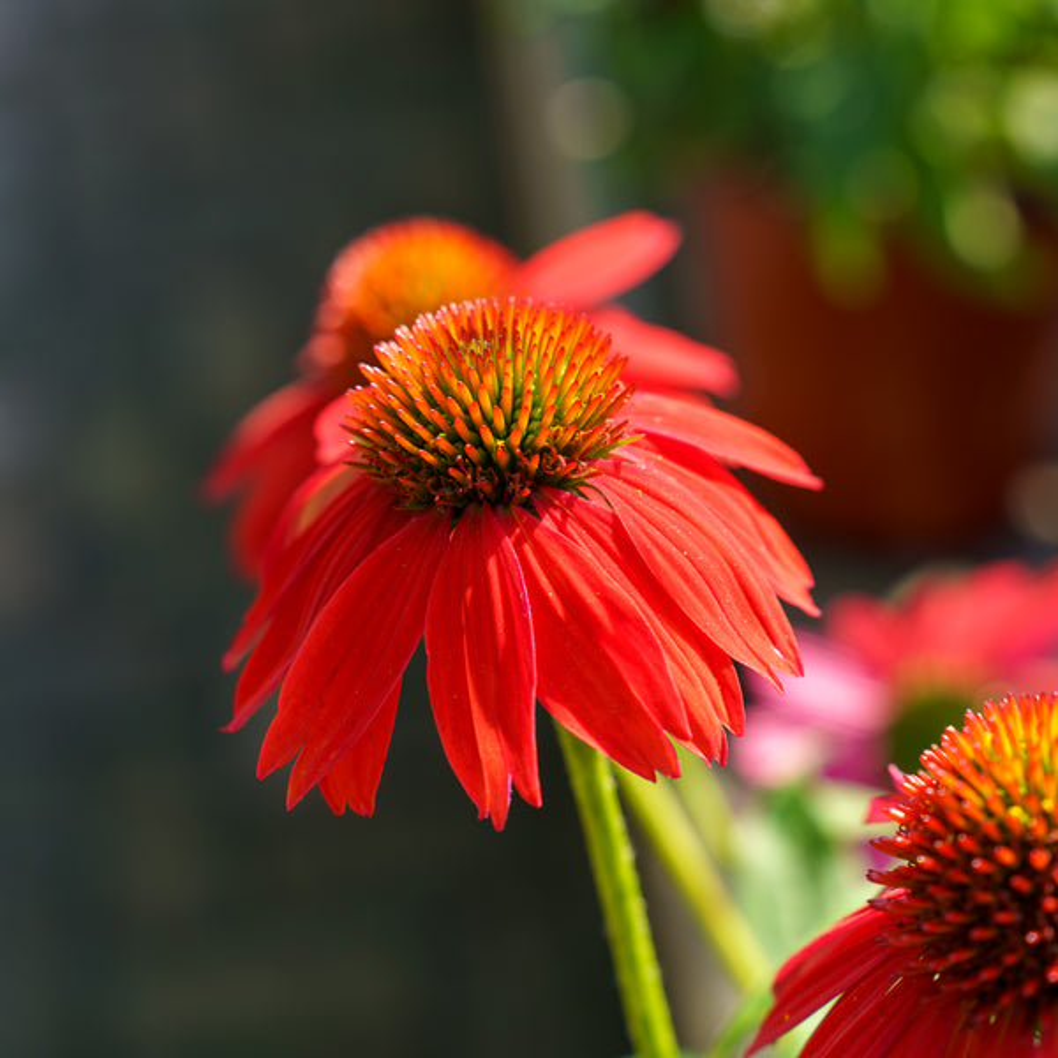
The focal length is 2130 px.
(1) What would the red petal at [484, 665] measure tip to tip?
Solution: 3.7 centimeters
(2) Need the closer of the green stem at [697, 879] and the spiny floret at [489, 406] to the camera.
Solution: the spiny floret
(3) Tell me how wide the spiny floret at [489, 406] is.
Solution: 3.5 centimeters
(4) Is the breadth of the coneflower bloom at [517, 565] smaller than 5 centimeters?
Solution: no
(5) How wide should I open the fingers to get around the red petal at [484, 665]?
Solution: 1.2 centimeters
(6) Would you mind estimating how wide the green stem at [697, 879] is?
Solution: 0.7 centimeters
